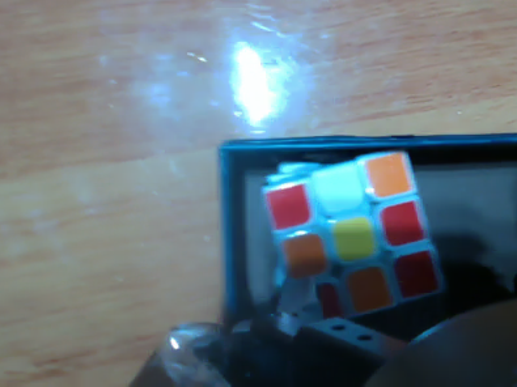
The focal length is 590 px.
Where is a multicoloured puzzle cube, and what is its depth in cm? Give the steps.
Location: (344, 205)
Opposite edges: (331, 165), (373, 310)
Span in the image = √((373 - 331)² + (310 - 165)²) = 151 px
Actual span ≈ 5.6 cm
Distance = focal length × actual span / span in the image = 590 × 5.6 / 151 = 21.9 cm
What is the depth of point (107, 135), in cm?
27.2
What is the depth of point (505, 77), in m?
0.284
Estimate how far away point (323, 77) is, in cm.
27.9
